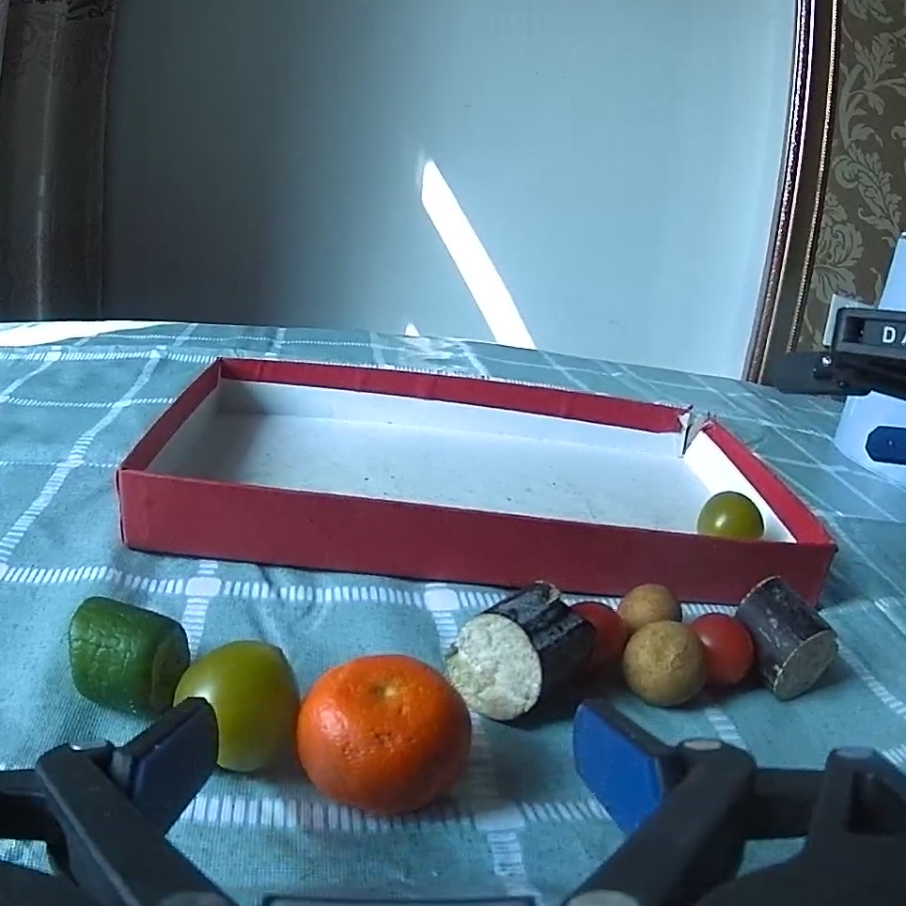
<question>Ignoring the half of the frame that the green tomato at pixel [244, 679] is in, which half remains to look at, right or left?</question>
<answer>Right.</answer>
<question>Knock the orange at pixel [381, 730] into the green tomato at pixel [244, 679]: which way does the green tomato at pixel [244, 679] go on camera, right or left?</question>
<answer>Left.</answer>
